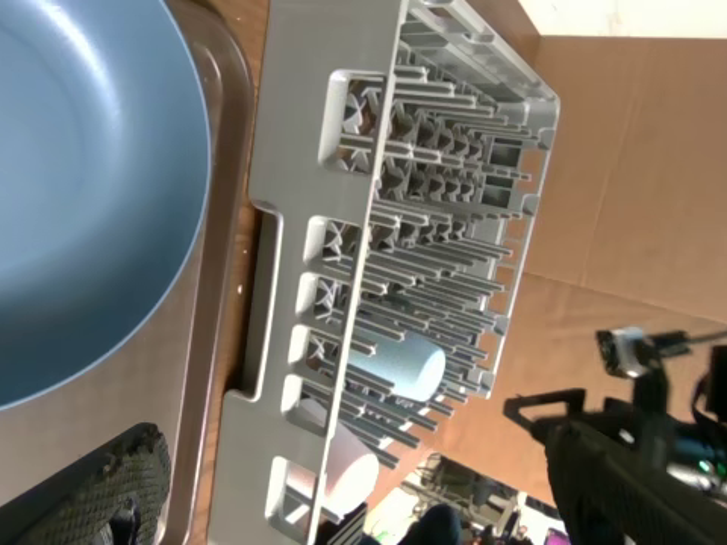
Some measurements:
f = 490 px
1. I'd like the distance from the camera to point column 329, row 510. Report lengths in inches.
15.8 in
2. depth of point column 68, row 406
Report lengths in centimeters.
28.0 cm
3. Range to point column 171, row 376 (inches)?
13.4 in
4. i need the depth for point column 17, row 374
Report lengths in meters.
0.214 m
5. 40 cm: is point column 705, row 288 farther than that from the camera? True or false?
True
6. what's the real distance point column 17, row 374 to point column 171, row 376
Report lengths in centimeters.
13.2 cm
